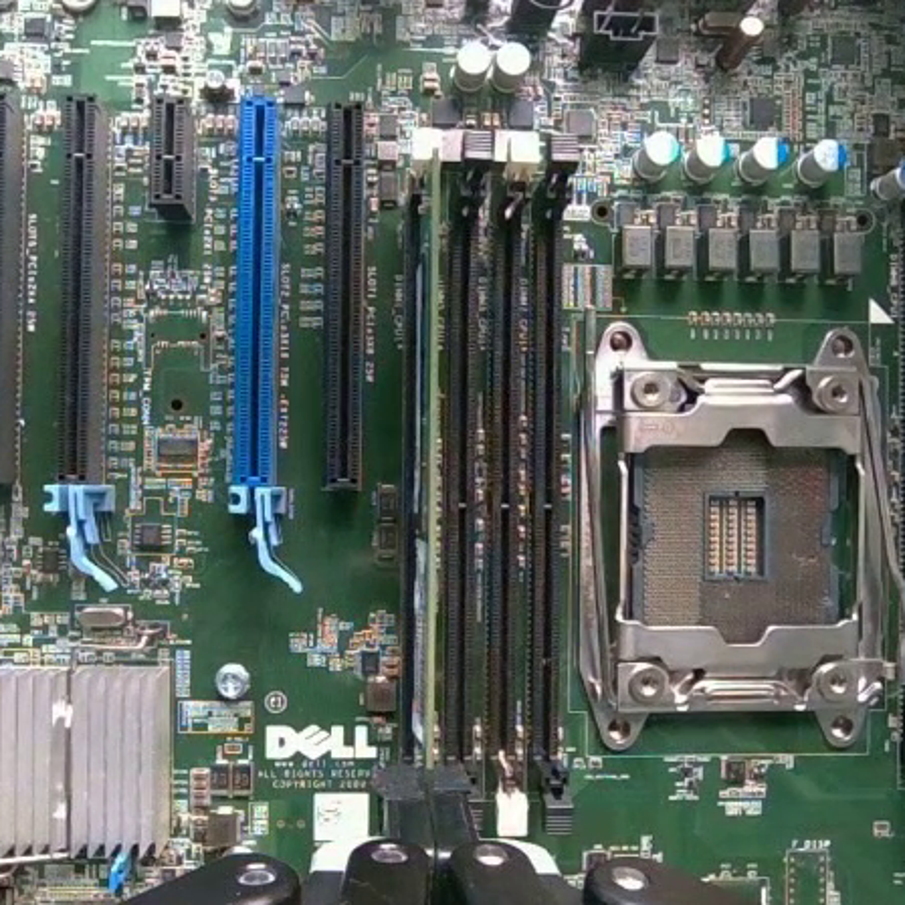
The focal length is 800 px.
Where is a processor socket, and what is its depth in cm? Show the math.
Location: (746, 536)
Edge pixels: (740, 365), (743, 711)
Size in the image = √((743 − 740)² + (711 − 365)²) = 346 px
True size ≈ 8.3 cm
Depth = focal length × true size / size in the image = 800 × 8.3 / 346 = 19.2 cm
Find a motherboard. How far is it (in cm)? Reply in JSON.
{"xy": [245, 710], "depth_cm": 18.9}
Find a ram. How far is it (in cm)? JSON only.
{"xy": [433, 467], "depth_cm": 18.5}
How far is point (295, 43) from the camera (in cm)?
19.3
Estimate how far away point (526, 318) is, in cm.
19.3
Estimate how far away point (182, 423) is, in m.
0.190
